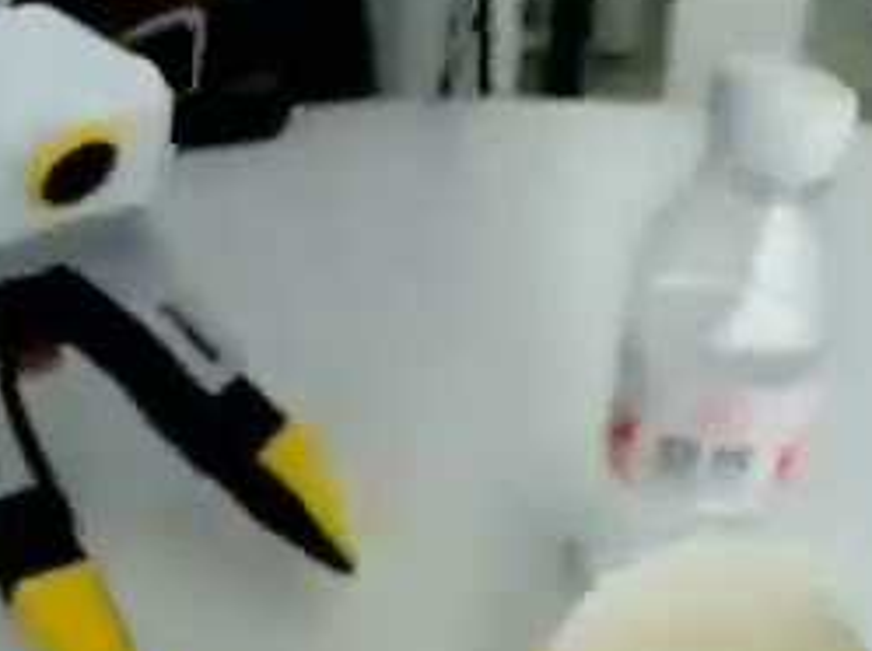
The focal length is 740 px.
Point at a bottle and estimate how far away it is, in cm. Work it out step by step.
Position in the image: (709, 421)
Edge pixels: (627, 306), (824, 339)
Size in pixels = sqrt((824 - 627)**2 + (339 - 306)**2) = 200 px
Actual size ~ 4.8 cm
Distance = focal length * actual size / size in pixels = 740 * 4.8 / 200 = 17.8 cm
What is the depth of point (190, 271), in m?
0.387
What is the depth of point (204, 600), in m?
0.237
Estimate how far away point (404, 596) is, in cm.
24.4
